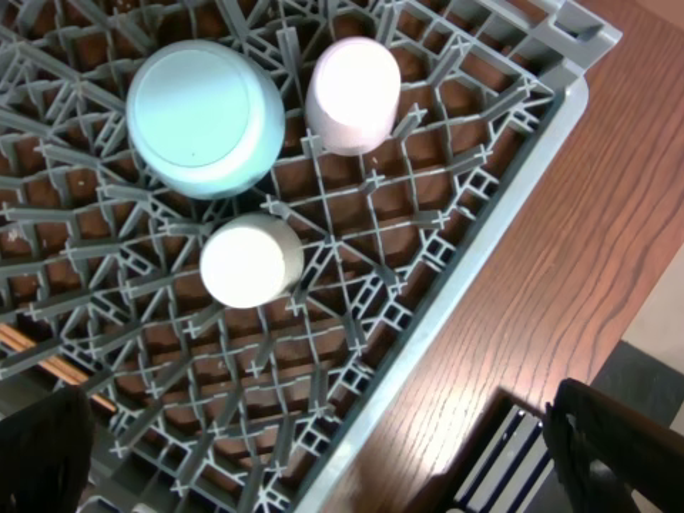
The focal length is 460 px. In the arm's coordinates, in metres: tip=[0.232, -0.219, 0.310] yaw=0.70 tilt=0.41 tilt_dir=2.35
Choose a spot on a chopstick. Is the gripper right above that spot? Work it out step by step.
Chopstick: pixel (13, 339)
Where the gripper would land: (326, 285)
Gap right in the picture ≈ -0.281 m
Gap up in the picture ≈ -0.051 m
Picture right, in the arm's axes = (cos(yaw), sin(yaw)) = (cos(0.70), sin(0.70)) = (0.765, 0.644)
Picture up, in the arm's axes = (-sin(yaw), cos(yaw)) = (-0.644, 0.765)
Move = gap right · picture right + gap up · picture up = -0.281 · (0.765, 0.644) + (-0.051) · (-0.644, 0.765) = (-0.182, -0.220) m
New position = tip + move = (0.232, -0.219) + (-0.182, -0.220) = (0.050, -0.439) m
Distance to move = √((-0.182)² + (-0.220)²) = 0.286 m
Lined up (within 0.02 m)? 0.286 ≥ 0.02, so no
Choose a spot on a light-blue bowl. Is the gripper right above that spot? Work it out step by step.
Light-blue bowl: pixel (204, 99)
Where the gripper would land: (326, 285)
Gap right in the picture ≈ -0.084 m
Gap up in the picture ≈ 0.136 m
Picture right, in the arm's axes = (cos(yaw), sin(yaw)) = (cos(0.70), sin(0.70)) = (0.765, 0.644)
Picture up, in the arm's axes = (-sin(yaw), cos(yaw)) = (-0.644, 0.765)
Move = gap right · picture right + gap up · picture up = -0.084 · (0.765, 0.644) + 0.136 · (-0.644, 0.765) = (-0.152, 0.050) m
New position = tip + move = (0.232, -0.219) + (-0.152, 0.050) = (0.080, -0.169) m
Distance to move = √((-0.152)² + 0.050²) = 0.160 m
Lined up (within 0.02 m)? 0.160 ≥ 0.02, so no
